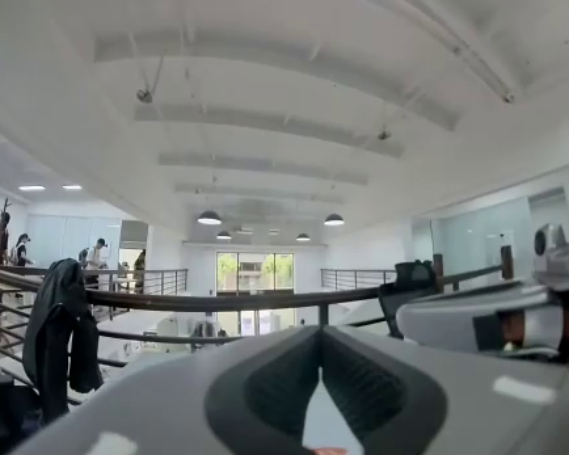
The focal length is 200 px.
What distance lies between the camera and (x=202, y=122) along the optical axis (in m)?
3.154

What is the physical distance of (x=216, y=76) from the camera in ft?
7.977

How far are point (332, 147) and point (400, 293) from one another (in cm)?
367.1

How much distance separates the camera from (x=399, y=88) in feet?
7.503

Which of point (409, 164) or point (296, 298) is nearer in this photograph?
point (296, 298)

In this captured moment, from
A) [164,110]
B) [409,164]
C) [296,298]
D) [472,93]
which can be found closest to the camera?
[296,298]

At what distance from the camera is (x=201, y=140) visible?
386.1 cm

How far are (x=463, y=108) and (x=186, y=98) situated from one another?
463.6 cm

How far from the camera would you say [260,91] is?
2741 mm

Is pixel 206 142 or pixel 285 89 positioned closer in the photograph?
pixel 285 89

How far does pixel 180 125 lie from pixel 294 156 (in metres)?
2.477

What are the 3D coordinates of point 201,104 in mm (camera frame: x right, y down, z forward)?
(-1442, -2046, 2961)

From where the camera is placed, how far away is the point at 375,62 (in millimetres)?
1949

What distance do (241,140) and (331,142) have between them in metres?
1.810

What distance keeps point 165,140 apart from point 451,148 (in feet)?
18.620

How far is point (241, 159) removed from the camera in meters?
4.600

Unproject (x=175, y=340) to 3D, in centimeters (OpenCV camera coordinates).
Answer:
(-59.8, 59.2, 92.8)

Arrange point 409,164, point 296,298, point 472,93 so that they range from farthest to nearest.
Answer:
1. point 409,164
2. point 472,93
3. point 296,298

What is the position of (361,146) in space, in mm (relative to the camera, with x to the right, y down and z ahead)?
(1557, -1711, 3738)

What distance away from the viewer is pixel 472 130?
2.301 meters

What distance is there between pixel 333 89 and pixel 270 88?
0.953 metres

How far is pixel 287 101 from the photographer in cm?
293.7

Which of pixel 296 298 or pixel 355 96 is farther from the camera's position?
pixel 355 96
